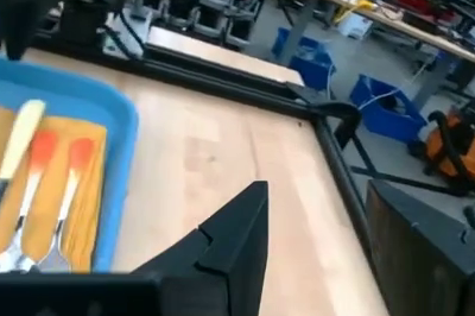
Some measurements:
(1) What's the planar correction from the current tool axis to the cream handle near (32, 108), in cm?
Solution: 25.6 to the left, 5.7 down
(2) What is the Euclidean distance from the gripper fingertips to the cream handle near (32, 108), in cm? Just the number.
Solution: 37.2
